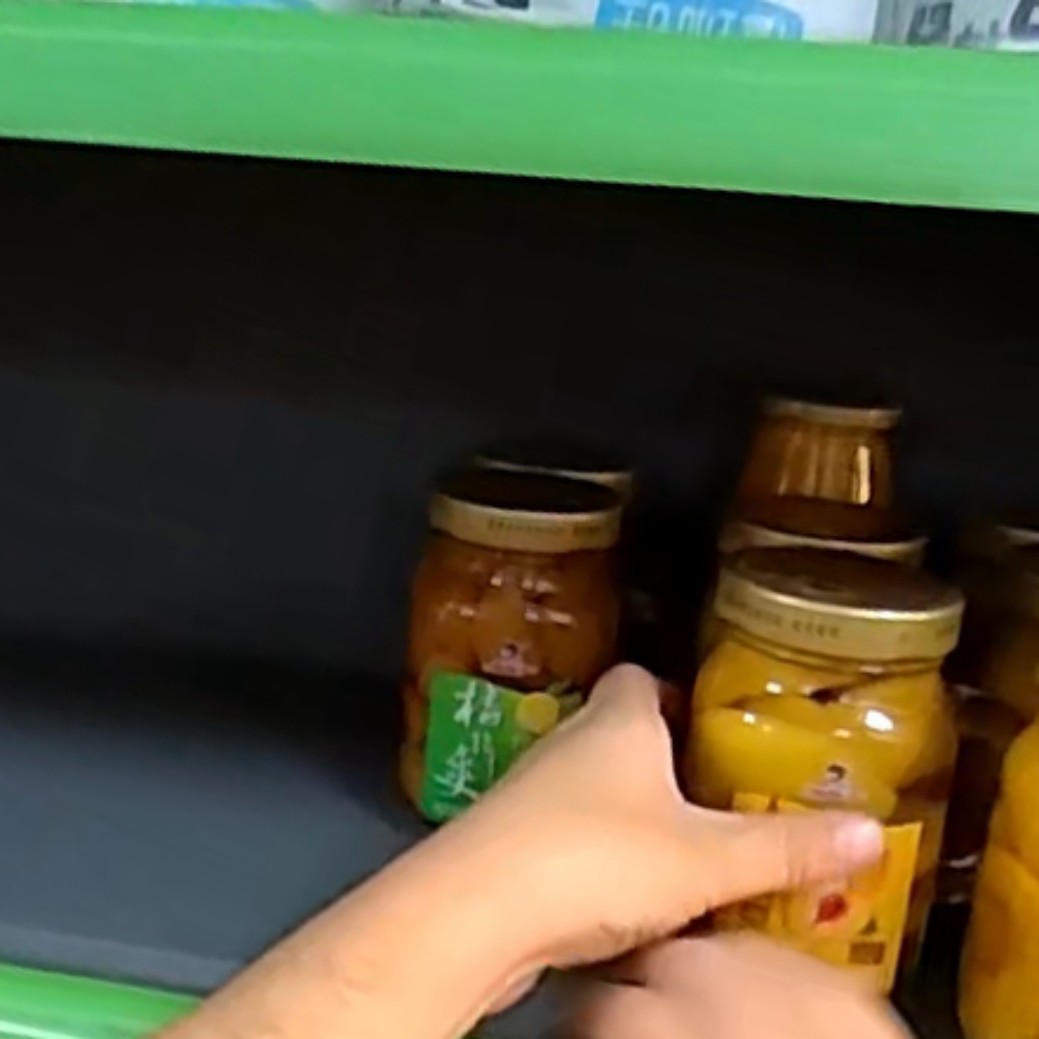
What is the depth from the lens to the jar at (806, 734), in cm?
44.5
